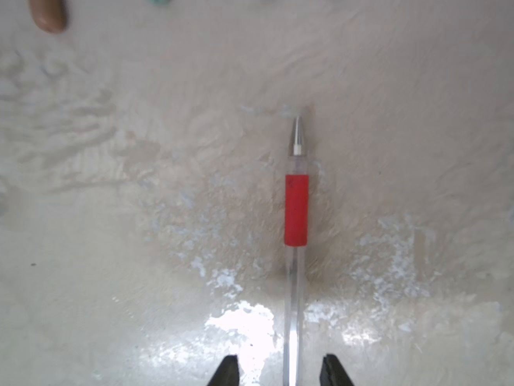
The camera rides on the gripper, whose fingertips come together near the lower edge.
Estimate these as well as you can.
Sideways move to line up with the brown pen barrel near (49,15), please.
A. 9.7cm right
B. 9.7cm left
B
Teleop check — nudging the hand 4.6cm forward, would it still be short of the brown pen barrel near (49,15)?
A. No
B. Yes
B
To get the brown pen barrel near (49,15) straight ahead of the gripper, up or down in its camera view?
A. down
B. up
B
